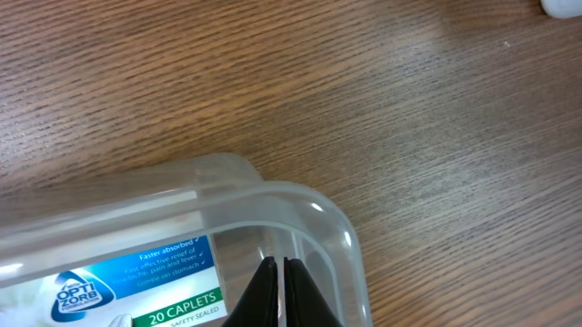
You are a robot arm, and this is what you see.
Compare pixel (235, 16) with pixel (335, 120): which one is closer to the camera?
1: pixel (335, 120) 2: pixel (235, 16)
2
Which one is closer to the lens, pixel (42, 212) or pixel (576, 184), in this image?
1: pixel (576, 184) 2: pixel (42, 212)
2
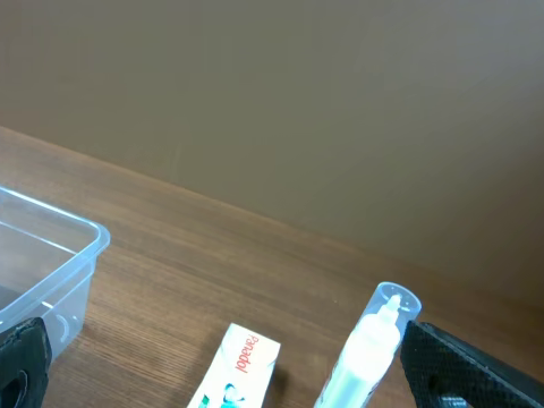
Compare pixel (299, 234) with pixel (78, 330): which one is closer to the camera?
1: pixel (78, 330) 2: pixel (299, 234)
1
Which one is closer to the lens, pixel (529, 206) or pixel (116, 340), in this image?
1: pixel (529, 206) 2: pixel (116, 340)
2
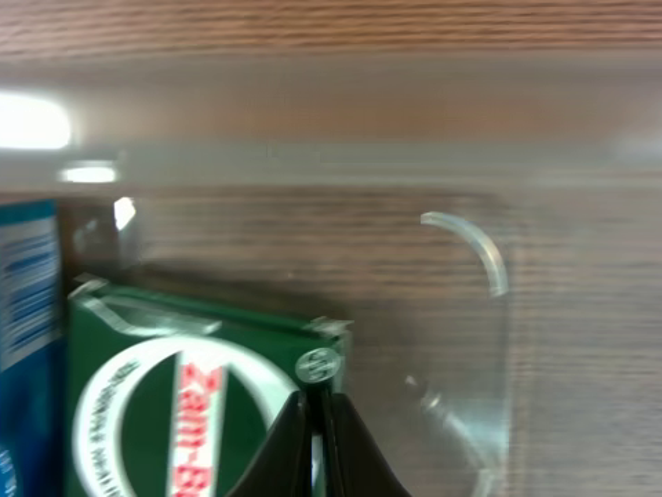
Compare pixel (188, 387) with pixel (232, 119): which one is closer to the camera?
1: pixel (232, 119) 2: pixel (188, 387)
2
Which one is closer to the lens, pixel (305, 390) or pixel (504, 442), in this image?
1: pixel (305, 390) 2: pixel (504, 442)
1
